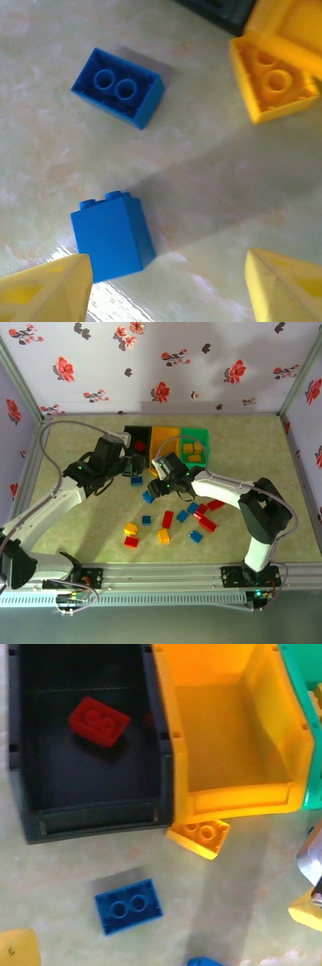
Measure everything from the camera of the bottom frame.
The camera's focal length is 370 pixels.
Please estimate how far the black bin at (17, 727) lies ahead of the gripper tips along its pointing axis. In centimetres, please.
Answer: 19.4
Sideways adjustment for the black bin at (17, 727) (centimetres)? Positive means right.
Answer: -12.2
